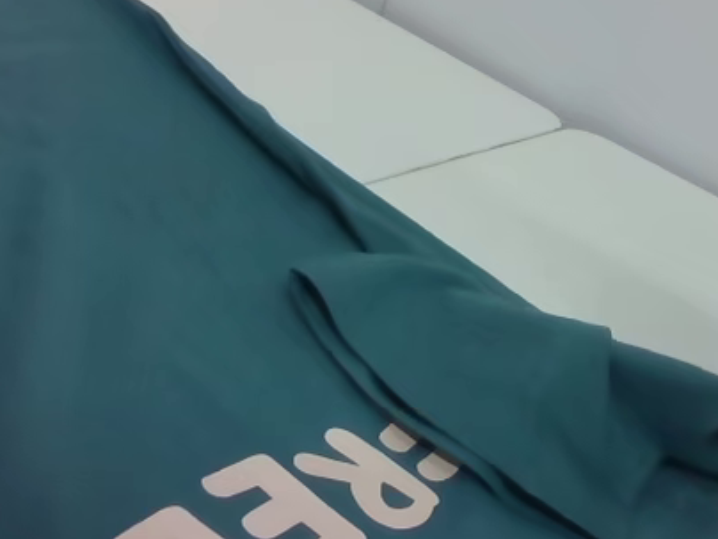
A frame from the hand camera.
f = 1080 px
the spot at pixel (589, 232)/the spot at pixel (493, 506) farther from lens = The spot at pixel (589, 232)
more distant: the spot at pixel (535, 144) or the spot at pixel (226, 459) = The spot at pixel (535, 144)
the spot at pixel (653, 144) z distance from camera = 810 mm
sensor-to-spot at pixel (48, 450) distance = 348 mm
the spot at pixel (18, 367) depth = 379 mm
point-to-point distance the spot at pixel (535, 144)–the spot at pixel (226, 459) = 449 mm
